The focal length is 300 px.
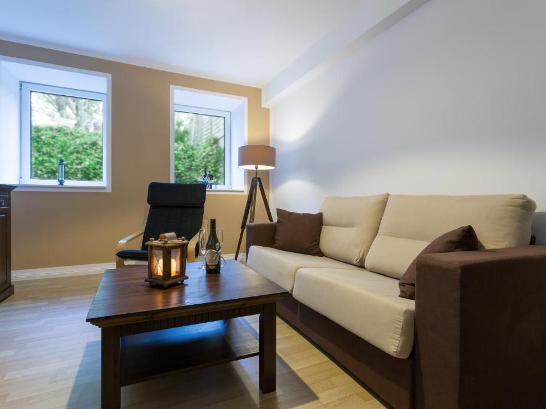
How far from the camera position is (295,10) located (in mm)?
2578

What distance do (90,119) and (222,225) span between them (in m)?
2.09

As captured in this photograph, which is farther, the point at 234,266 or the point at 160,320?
the point at 234,266

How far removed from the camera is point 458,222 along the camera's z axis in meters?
1.56

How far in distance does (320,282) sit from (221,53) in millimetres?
2841

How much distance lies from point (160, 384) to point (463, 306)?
1325 millimetres

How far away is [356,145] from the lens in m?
2.78

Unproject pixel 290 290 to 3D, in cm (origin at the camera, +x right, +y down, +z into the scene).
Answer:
(11, 54, 190)

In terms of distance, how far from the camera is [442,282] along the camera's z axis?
1012mm

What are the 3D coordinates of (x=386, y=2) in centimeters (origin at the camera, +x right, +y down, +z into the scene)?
(85, -152, 225)

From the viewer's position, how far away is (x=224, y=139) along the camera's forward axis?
4.43m

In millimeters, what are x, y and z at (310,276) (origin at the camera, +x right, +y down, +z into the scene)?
(213, 413, 1702)

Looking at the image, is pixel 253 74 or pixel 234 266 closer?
pixel 234 266

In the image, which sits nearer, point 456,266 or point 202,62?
point 456,266

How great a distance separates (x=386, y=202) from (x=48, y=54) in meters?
3.70

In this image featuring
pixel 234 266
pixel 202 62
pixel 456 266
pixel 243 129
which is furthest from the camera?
pixel 243 129

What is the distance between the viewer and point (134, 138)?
3.50 m

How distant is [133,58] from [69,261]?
2404 mm

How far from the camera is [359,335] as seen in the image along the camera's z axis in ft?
4.27

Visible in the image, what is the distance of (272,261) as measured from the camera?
7.11 feet

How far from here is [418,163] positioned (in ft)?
7.20

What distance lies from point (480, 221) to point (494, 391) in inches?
29.5

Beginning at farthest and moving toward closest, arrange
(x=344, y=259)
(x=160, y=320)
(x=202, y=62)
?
(x=202, y=62) > (x=344, y=259) > (x=160, y=320)
